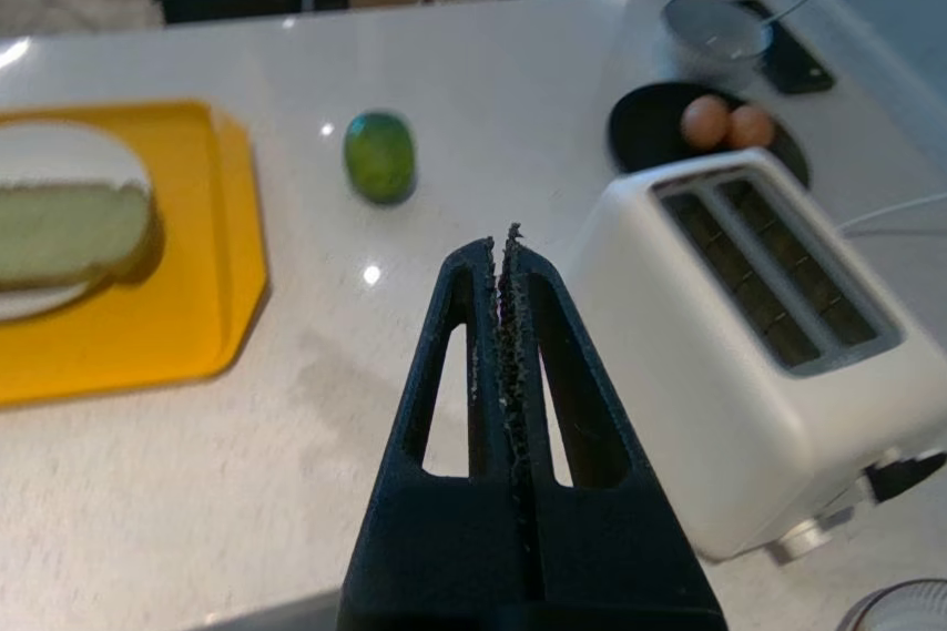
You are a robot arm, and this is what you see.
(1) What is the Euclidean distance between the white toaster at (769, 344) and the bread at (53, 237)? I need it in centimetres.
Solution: My estimate is 49.4 centimetres.
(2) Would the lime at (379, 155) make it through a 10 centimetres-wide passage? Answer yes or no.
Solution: Yes.
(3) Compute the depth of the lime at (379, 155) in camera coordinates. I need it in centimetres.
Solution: It's about 59.3 centimetres away.
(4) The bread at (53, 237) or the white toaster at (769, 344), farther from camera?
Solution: That's the bread.
